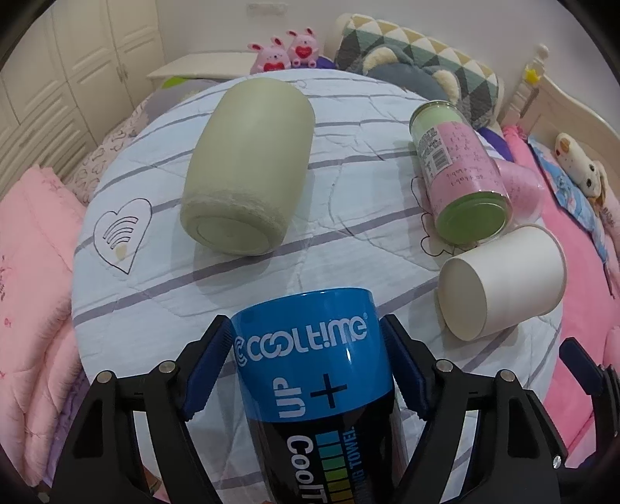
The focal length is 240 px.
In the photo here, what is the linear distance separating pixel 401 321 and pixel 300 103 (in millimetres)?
155

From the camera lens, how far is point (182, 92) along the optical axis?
0.77m

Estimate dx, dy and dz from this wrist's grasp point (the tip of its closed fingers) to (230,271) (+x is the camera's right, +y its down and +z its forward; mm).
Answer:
(-46, -25, 12)

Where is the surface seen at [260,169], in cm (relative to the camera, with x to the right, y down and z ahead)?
(-2.1, -4.1, 10.9)

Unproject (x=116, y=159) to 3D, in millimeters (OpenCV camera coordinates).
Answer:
(-209, -106, 189)

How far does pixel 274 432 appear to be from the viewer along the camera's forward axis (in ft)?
0.20

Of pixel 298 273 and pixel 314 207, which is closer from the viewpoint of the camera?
pixel 298 273

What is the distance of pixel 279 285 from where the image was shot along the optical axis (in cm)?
14.2

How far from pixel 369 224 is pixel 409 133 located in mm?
156

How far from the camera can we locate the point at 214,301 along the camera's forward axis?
0.434 feet

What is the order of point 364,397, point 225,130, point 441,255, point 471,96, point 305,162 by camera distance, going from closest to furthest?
point 364,397 < point 225,130 < point 305,162 < point 441,255 < point 471,96

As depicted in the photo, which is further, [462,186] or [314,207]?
[314,207]

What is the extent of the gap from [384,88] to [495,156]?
8.00 inches

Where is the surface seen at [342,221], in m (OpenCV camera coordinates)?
(0.027, -0.024, 0.169)

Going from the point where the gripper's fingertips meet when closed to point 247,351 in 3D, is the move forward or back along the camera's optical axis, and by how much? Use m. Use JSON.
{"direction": "back", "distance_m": 0.052}

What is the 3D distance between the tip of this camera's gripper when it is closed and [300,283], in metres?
0.02

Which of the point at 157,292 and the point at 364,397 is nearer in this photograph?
the point at 364,397

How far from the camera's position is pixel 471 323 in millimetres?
107

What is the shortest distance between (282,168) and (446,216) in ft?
0.37

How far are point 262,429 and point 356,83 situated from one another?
1.315 feet

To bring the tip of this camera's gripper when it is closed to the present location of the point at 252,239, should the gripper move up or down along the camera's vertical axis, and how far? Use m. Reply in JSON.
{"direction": "up", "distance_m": 0.043}

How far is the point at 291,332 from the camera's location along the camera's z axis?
7.3 centimetres

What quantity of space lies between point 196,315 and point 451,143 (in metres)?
0.22

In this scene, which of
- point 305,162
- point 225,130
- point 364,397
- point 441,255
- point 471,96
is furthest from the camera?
point 471,96

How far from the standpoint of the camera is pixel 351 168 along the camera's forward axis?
19.6 centimetres

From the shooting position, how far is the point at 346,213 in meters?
0.17

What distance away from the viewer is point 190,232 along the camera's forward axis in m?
0.12
